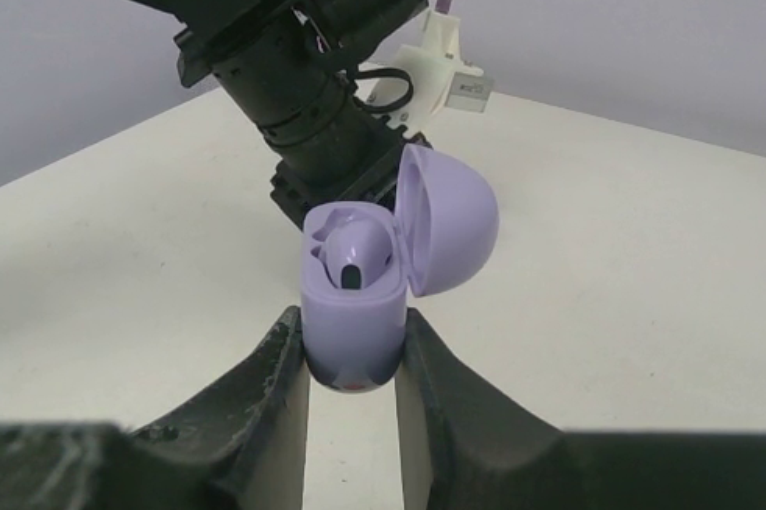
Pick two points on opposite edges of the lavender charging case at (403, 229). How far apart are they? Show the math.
Physical size: about 4.7 cm
Edges: (305, 350), (459, 161)
Size in the image = sqrt((459 - 305)^2 + (350 - 161)^2) = 244 px
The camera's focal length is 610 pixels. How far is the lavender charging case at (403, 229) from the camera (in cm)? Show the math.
Depth = focal length * physical size / size in the image = 610 * 4.7 / 244 = 11.8 cm
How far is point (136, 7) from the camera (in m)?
0.80
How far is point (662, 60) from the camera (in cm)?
58.7
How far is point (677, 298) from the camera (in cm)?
41.6
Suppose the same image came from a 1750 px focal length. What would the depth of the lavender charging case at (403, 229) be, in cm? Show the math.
Depth = focal length * physical size / size in the image = 1750 * 4.7 / 244 = 33.7 cm
